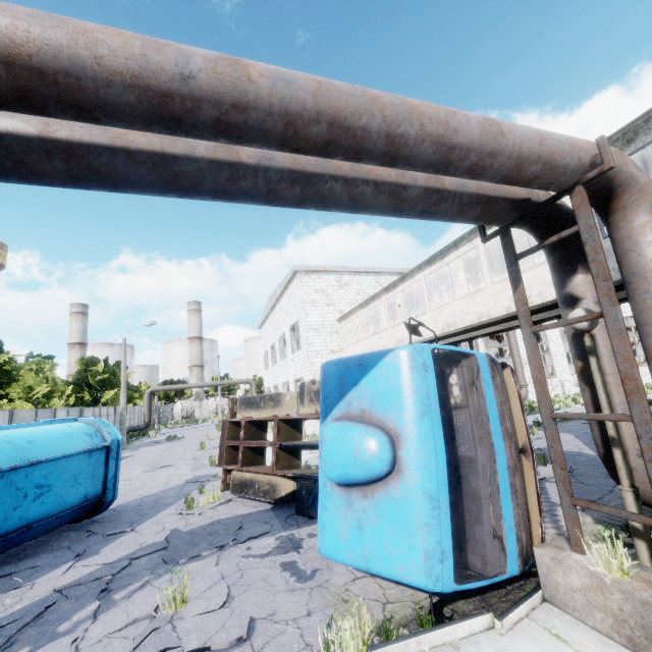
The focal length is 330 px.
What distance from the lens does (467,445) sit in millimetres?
4609

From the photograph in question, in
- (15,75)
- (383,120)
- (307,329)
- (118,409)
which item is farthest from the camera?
(118,409)

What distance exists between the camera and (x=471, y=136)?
3.04 m

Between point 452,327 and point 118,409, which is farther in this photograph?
point 118,409

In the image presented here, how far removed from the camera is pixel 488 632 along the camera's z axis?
3607 millimetres

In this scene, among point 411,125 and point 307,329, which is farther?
point 307,329

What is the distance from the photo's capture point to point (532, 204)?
445 centimetres

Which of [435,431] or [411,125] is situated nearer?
[411,125]

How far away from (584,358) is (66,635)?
7907mm

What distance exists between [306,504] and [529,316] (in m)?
6.24

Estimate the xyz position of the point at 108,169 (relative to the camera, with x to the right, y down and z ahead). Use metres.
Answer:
(-1.88, -1.35, 2.82)

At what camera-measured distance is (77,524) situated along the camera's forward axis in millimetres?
8836

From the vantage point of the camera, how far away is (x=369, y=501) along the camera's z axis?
4.12 metres

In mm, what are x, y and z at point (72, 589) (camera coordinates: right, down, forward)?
(-4198, 4367, 5406)

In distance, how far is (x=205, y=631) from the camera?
13.3 feet

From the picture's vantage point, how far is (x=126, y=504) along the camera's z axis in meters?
10.2

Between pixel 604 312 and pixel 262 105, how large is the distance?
3.93m

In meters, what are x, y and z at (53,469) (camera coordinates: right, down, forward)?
(-6.26, 3.29, 7.49)

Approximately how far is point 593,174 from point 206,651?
693 cm

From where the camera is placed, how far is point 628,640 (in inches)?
126

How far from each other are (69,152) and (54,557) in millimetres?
8199

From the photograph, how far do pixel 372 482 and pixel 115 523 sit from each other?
8.17m

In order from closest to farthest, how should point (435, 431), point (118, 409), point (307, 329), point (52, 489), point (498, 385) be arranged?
point (435, 431) < point (498, 385) < point (52, 489) < point (307, 329) < point (118, 409)
